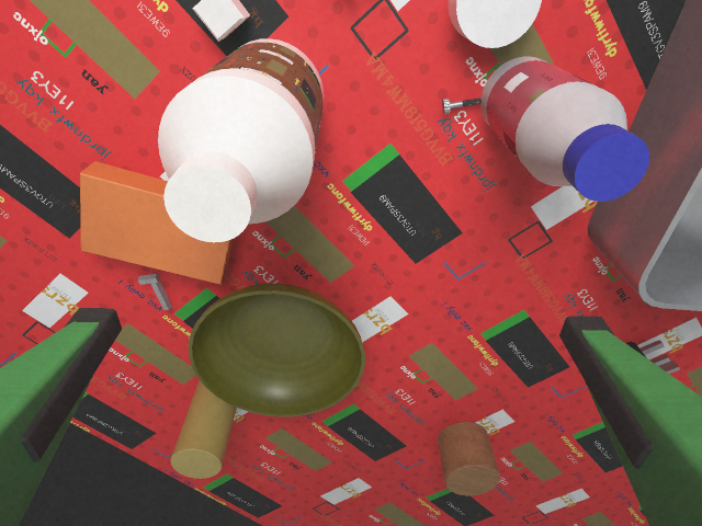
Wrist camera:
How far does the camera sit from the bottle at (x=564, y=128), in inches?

7.9 inches

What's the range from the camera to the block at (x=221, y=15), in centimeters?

24.6 centimeters

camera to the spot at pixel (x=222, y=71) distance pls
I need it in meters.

0.187 meters

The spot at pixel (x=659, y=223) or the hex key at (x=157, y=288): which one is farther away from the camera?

the hex key at (x=157, y=288)

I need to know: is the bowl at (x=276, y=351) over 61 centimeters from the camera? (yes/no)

no

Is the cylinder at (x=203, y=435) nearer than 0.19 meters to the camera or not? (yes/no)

no

